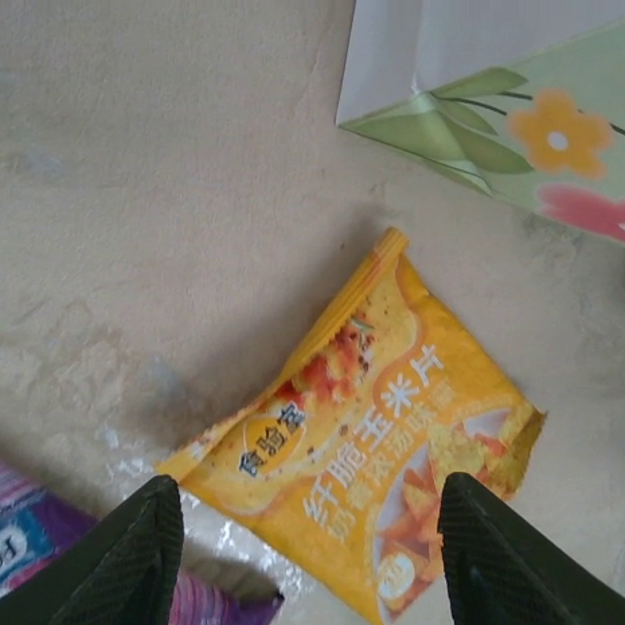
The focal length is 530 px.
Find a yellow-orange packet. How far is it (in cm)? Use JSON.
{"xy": [383, 444], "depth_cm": 22.8}
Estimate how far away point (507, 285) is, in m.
0.27
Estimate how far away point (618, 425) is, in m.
0.31
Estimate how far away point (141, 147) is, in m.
0.20
